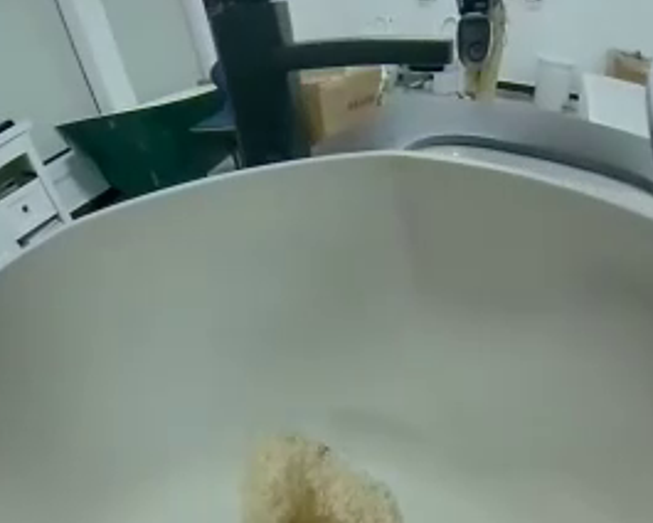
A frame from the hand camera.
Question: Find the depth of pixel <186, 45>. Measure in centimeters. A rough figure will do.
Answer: about 301 centimeters

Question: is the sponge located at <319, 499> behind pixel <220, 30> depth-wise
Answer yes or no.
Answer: no

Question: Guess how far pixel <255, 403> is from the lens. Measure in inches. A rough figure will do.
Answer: about 5 inches

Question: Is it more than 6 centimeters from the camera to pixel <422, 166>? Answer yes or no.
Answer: yes

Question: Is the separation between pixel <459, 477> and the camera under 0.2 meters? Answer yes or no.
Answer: yes

